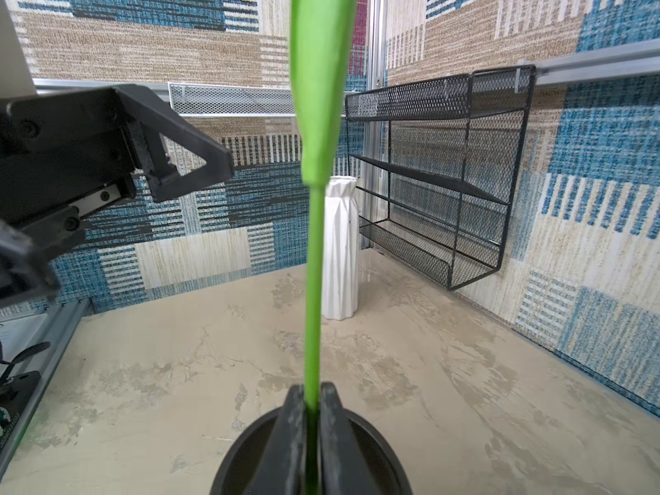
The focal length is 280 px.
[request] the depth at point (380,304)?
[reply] approximately 57.6 cm
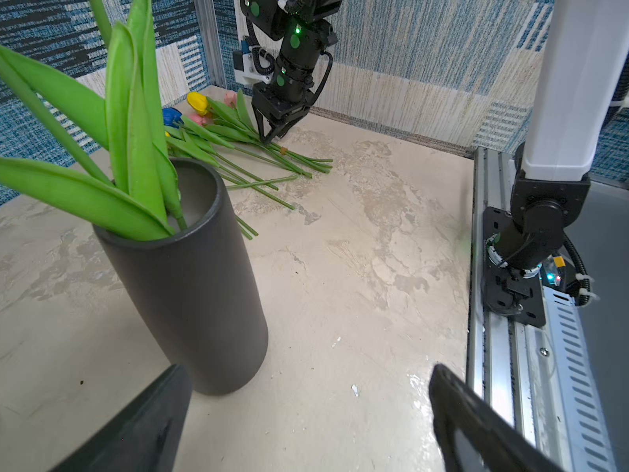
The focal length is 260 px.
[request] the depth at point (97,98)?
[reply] approximately 11.5 cm
